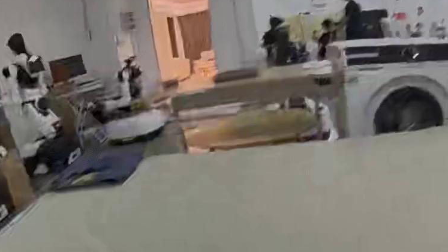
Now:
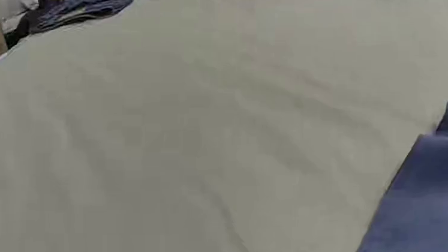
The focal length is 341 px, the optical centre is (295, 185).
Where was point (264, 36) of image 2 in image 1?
[243, 225]
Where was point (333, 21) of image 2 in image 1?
[305, 200]
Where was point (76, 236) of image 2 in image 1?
out of view
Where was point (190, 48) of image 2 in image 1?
[182, 239]
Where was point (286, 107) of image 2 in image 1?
out of view
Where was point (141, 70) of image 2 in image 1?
out of view
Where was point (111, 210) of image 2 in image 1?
out of view
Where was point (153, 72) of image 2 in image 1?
out of view
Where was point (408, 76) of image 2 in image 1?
out of view
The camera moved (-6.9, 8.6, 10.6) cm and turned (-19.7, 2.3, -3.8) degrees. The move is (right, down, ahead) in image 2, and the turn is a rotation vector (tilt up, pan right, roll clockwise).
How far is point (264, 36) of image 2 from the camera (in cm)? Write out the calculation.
In image 1: (243, 225)
Lens distortion: too large to triangulate
Estimated depth ≈ 50.4 cm
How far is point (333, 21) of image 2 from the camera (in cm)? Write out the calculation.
In image 1: (305, 200)
Lens distortion: too large to triangulate
Estimated depth ≈ 56.4 cm
